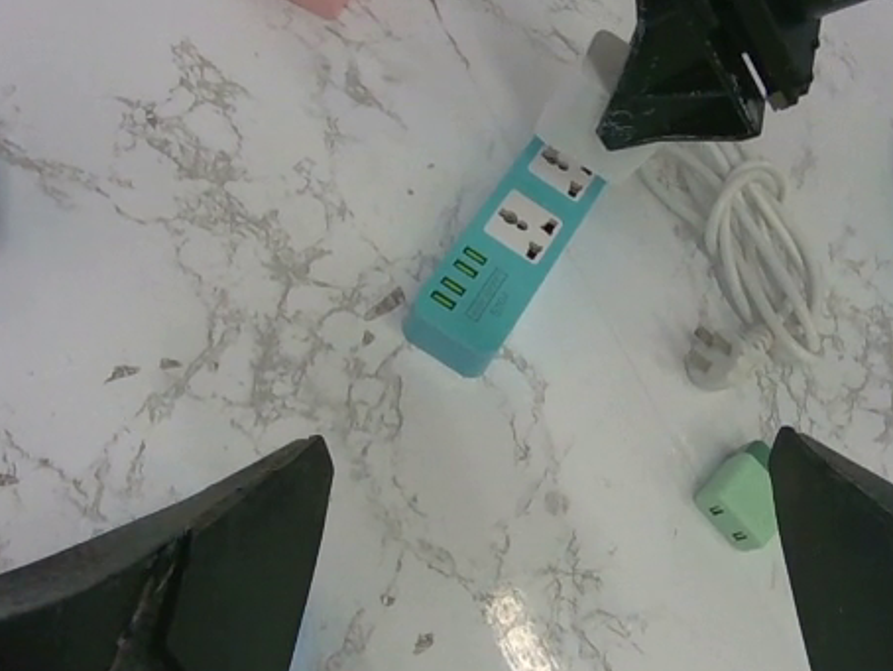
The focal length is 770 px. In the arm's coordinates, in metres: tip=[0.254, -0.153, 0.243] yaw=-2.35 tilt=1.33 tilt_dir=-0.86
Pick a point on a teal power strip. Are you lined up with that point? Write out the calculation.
Teal power strip: at (480, 290)
Spot straight below the gripper: (400, 603)
Offset right in the picture ≈ 0.024 m
Offset up in the picture ≈ 0.148 m
Picture right, in the arm's axes = (cos(yaw), sin(yaw)) = (cos(-2.35), sin(-2.35)) = (-0.703, -0.711)
Picture up, in the arm's axes = (-sin(yaw), cos(yaw)) = (0.711, -0.703)
Move = offset right * picture right + offset up * picture up = 0.024 * (-0.703, -0.711) + 0.148 * (0.711, -0.703) = (0.088, -0.121) m
Goal = tip + move = (0.254, -0.153) + (0.088, -0.121) = (0.342, -0.274) m
Distance to move = sqrt(0.088^2 + (-0.121)^2) = 0.150 m
Lined up (within 0.02 m)? 0.150 >= 0.02, so no
